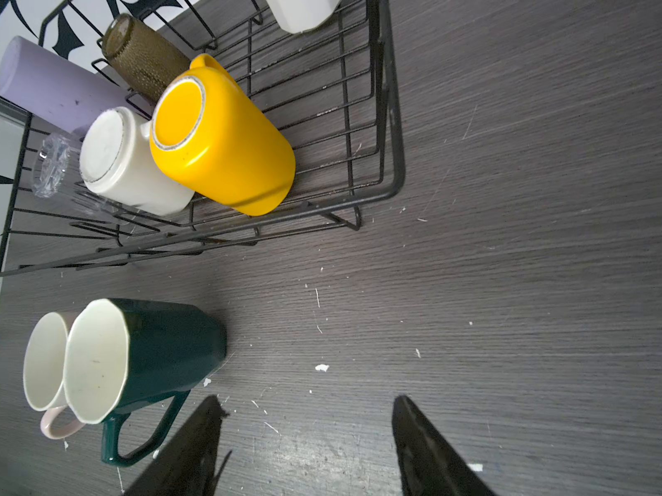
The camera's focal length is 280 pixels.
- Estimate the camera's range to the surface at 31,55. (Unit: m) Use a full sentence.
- In camera coordinates, the surface at 31,55 has a depth of 0.258 m.
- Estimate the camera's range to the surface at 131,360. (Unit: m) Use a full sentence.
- In camera coordinates, the surface at 131,360 has a depth of 0.180 m.
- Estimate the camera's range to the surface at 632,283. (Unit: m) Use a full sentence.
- In camera coordinates, the surface at 632,283 has a depth of 0.184 m.
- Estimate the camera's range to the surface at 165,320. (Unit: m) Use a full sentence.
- In camera coordinates, the surface at 165,320 has a depth of 0.219 m.
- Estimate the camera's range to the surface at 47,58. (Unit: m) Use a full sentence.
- In camera coordinates, the surface at 47,58 has a depth of 0.269 m.
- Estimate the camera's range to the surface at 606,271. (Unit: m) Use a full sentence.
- In camera coordinates, the surface at 606,271 has a depth of 0.189 m.
